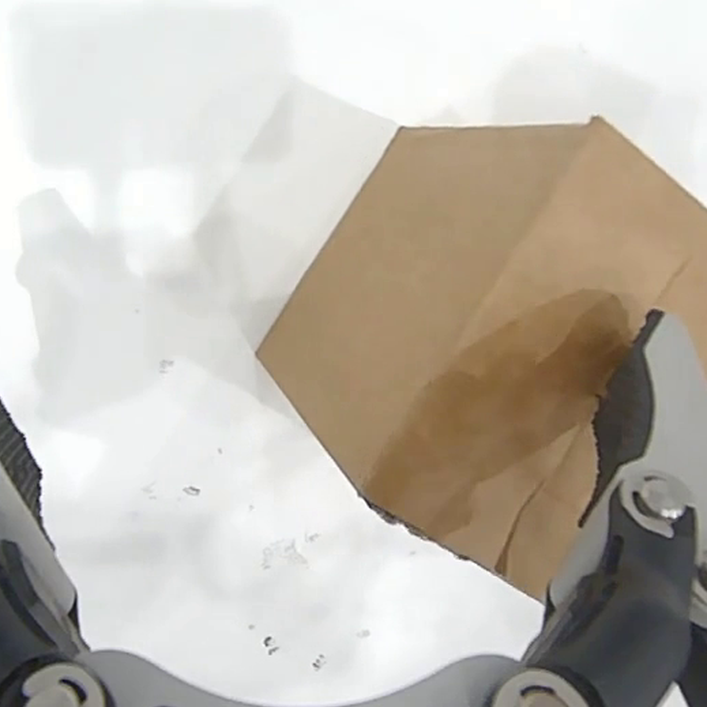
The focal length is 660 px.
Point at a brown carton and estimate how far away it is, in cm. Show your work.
Position in the image: (454, 333)
Opposite edges: (443, 542), (683, 190)
Size in pixels = √((683 - 443)² + (542 - 190)²) = 426 px
Physical size ≈ 7.8 cm
Depth = focal length × physical size / size in pixels = 660 × 7.8 / 426 = 12.1 cm
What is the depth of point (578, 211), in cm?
11.3
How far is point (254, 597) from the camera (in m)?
0.210
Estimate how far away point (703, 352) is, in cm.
12.7
